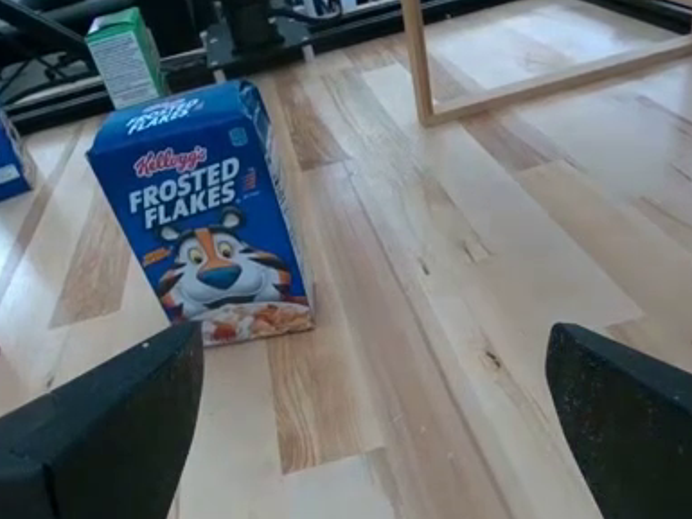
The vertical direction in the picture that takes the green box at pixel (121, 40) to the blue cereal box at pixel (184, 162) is down.
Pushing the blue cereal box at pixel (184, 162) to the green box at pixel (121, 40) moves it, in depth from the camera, farther
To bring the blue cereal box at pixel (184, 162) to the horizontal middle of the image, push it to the right.
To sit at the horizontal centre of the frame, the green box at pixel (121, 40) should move right.
